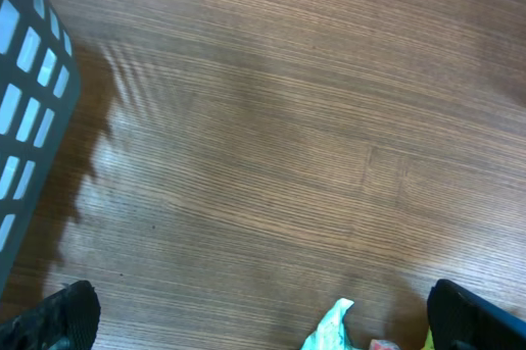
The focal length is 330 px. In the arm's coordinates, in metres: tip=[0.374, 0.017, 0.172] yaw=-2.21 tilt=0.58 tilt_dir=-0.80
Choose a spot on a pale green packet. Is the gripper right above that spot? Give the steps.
Pale green packet: pixel (327, 349)
Going straight down, the gripper lands at: (240, 247)
Offset right in the image ≈ 0.064 m
Offset up in the image ≈ -0.071 m
Image right, in the arm's axes = (cos(yaw), sin(yaw)) = (cos(-2.21), sin(-2.21)) = (-0.597, -0.803)
Image up, in the arm's axes = (-sin(yaw), cos(yaw)) = (0.803, -0.597)
Move = offset right · image right + offset up · image up = 0.064 · (-0.597, -0.803) + (-0.071) · (0.803, -0.597) = (-0.095, -0.009) m
New position = tip + move = (0.374, 0.017) + (-0.095, -0.009) = (0.279, 0.008) m
Length of the move = √((-0.095)² + (-0.009)²) = 0.095 m
Lined up (within 0.02 m)? 0.095 ≥ 0.02, so no
